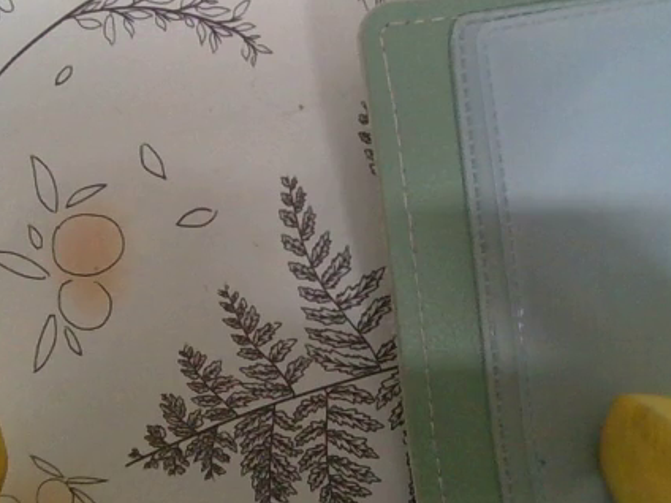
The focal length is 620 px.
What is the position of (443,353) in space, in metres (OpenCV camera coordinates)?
(0.016, 0.015, 0.096)

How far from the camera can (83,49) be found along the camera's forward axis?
0.102m

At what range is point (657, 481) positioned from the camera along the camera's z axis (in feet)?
0.291

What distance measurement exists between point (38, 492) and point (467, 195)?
0.087 metres

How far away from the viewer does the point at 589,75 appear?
9.3cm

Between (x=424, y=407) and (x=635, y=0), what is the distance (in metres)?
0.069

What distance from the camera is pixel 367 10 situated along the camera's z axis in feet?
0.331

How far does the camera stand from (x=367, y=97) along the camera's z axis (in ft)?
0.303

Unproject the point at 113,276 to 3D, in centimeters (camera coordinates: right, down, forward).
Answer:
(-3.8, 0.4, 10.3)

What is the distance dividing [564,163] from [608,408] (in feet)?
0.132

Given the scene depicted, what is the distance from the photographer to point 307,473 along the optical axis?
0.104 metres

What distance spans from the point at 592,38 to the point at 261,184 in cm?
5.6

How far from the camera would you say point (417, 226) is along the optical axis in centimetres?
9.4

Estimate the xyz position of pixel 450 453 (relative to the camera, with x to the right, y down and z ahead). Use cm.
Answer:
(1.7, 3.0, 9.7)

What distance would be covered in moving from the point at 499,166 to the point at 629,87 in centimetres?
2.3

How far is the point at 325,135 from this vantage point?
0.102 meters

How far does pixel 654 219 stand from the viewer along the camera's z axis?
0.316ft

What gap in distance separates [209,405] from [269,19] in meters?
0.066
